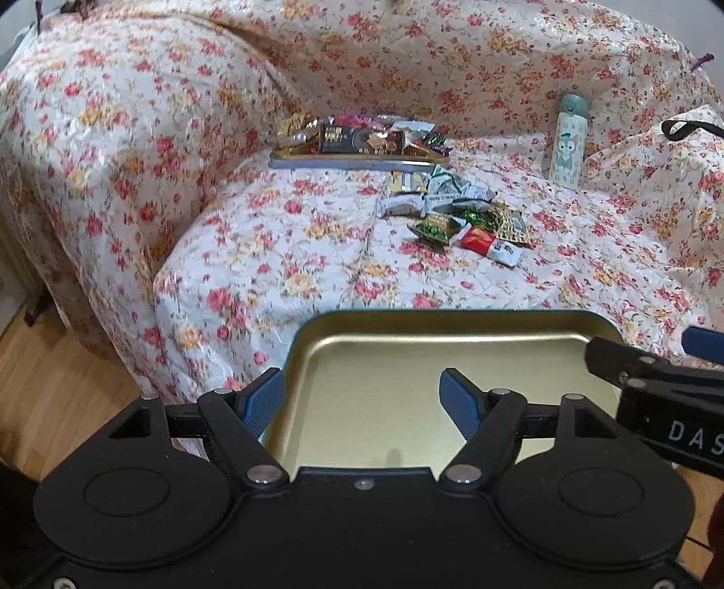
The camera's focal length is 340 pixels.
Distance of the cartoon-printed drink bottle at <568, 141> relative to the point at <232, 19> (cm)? Best guess: 69 centimetres.
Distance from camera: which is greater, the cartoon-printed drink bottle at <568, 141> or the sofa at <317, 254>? The more distant is the cartoon-printed drink bottle.
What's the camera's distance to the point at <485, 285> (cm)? Looks like 35 centimetres.
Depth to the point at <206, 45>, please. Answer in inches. Its depth is about 17 inches.
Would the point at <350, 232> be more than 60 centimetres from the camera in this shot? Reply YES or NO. NO
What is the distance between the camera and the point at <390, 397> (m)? Its depth is about 0.27 metres.
